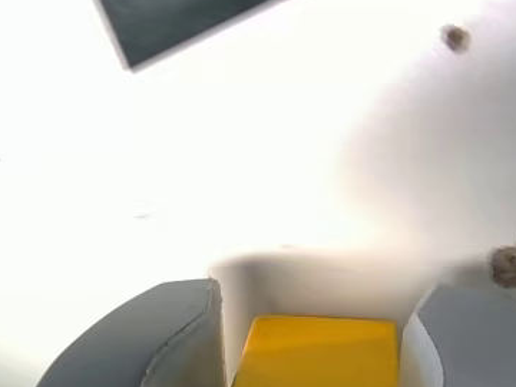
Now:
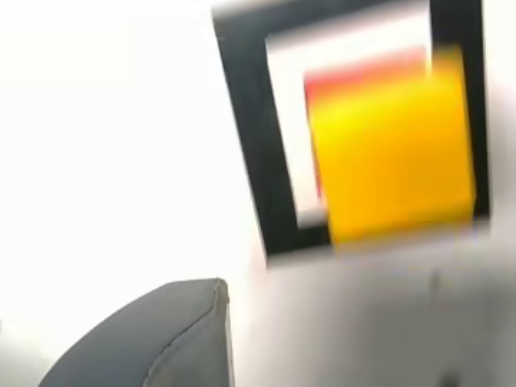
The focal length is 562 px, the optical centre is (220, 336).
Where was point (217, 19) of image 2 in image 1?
out of view
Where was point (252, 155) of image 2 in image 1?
out of view
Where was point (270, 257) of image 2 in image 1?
[130, 53]
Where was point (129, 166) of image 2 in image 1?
out of view
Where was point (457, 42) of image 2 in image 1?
out of view
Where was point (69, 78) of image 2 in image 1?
out of view
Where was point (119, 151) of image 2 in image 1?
out of view
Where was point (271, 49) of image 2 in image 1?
out of view
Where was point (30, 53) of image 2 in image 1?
out of view
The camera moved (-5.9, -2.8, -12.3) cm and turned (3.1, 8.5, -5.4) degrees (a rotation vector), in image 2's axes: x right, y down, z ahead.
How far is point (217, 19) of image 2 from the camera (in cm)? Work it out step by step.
In image 1: out of view, so can't triangulate
Depth ≈ 21.7 cm
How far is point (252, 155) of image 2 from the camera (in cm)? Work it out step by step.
In image 1: out of view, so can't triangulate
Depth ≈ 23.9 cm
